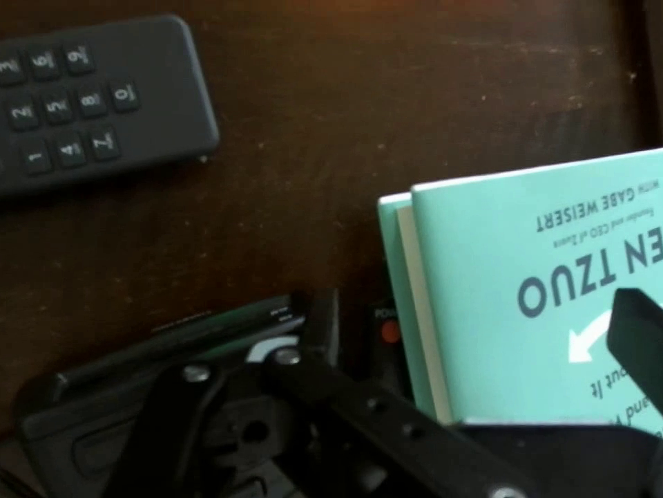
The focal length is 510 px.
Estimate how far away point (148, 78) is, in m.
0.160
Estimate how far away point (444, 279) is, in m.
0.162
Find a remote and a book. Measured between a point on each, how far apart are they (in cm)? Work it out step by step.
Remote: at (74, 106), depth ≈ 15.4 cm
Book: at (516, 246), depth ≈ 17.6 cm
Gap across the image ≈ 14.6 cm
Depth gap = 17.6 − 15.4 = 2.2 cm
Total distance = √(gap across the image² + depth gap²) = √(14.6² + 2.2²) = 14.8 cm
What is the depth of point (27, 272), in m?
0.171
